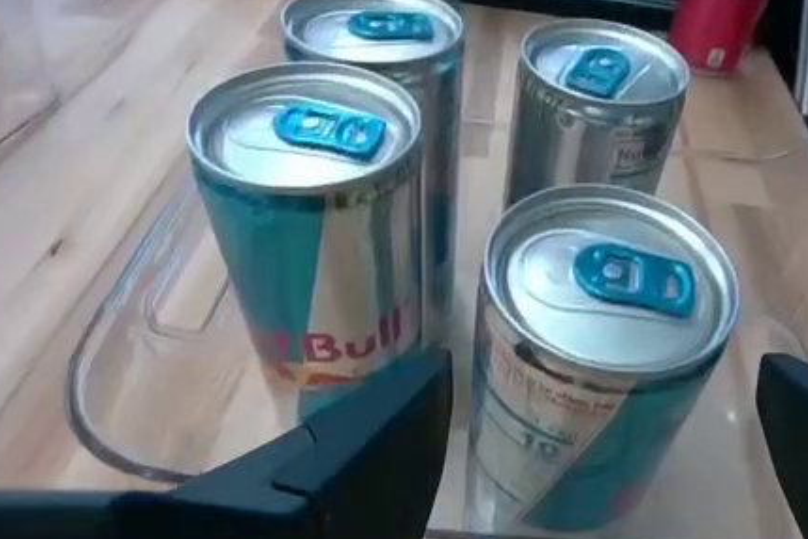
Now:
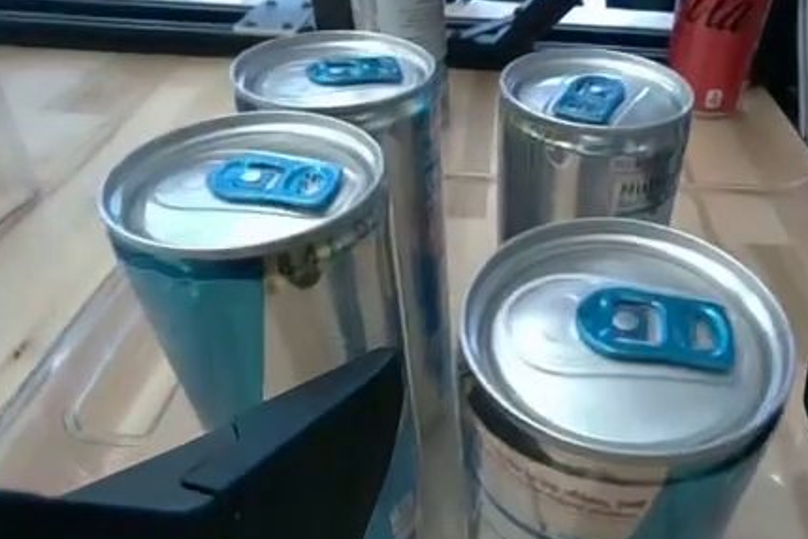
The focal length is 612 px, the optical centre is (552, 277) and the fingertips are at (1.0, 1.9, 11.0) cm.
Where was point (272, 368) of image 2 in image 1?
[319, 289]
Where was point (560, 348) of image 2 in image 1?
[559, 288]
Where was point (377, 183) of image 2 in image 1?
[415, 138]
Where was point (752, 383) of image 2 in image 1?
[705, 325]
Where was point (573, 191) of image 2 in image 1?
[576, 152]
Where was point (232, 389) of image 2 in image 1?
[277, 301]
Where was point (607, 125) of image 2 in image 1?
[611, 99]
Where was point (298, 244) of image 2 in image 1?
[351, 187]
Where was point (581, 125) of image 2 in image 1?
[588, 97]
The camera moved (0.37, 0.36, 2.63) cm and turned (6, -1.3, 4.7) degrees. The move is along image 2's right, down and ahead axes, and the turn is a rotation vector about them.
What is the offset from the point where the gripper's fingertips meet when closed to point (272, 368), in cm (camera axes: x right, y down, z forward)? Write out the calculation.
Same point in image 1: (319, 289)
Lens distortion: small
With the camera's turn undone = (319, 289) rotated by (-6, 1.3, -4.7) degrees = (337, 372)
Disparity in x = 337 - 272 = 65 px
Pixels from centre = 337 - 552 = -215 px
Depth = (focal length × move right - pixels from centre × move ahead) / disparity = (612 × 0.37 - (-215) × 2.63) / 65 = (226.44 - (-565.45)) / 65 = 791.89 / 65 = 12.2 cm
Right of the camera = (x - centre x) × depth / focal length = (272 - 552) × 12.2 / 612 = -5.6 cm
Down from the camera = (y - centre y) × depth / focal length = (368 - 277) × 12.2 / 612 = 1.8 cm
From the fingertips = (right, down, depth) - fingertips = (-5.6, 1.8, 12.2) - (1.0, 1.9, 11.0) = (-6.6, -0.1, 1.2) cm
Between the fingers? no
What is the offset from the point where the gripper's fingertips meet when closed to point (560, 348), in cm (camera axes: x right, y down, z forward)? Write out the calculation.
Same point in image 1: (559, 288)
Lens distortion: small
With the camera's turn undone = (559, 288) rotated by (-6, 1.3, -4.7) degrees = (577, 351)
Disparity in x = 577 - 560 = 17 px
Pixels from centre = 577 - 552 = 25 px
Depth = (focal length × move right - pixels from centre × move ahead) / disparity = (612 × 0.37 - 25 × 2.63) / 17 = (226.44 - 65.75) / 17 = 160.69 / 17 = 9.5 cm
Right of the camera = (x - centre x) × depth / focal length = (560 - 552) × 9.5 / 612 = 0.1 cm
Down from the camera = (y - centre y) × depth / focal length = (348 - 277) × 9.5 / 612 = 1.1 cm
From the fingertips = (right, down, depth) - fingertips = (0.1, 1.1, 9.5) - (1.0, 1.9, 11.0) = (-0.9, -0.8, -1.5) cm
Between the fingers? maybe
